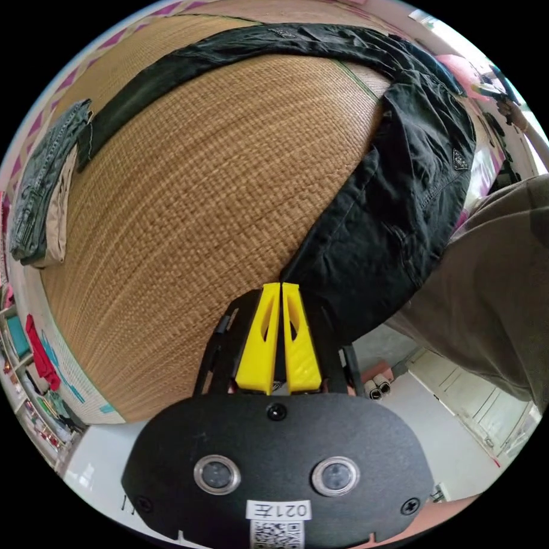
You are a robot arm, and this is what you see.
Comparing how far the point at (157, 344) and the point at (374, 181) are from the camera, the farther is the point at (157, 344).
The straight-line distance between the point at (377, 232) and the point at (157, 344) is 36.2 cm.
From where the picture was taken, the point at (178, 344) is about 21.6 cm away.
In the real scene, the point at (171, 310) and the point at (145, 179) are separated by 18.9 cm, point to point.
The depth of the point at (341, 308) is 20.7 cm.
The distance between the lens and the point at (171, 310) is 20.7 cm.
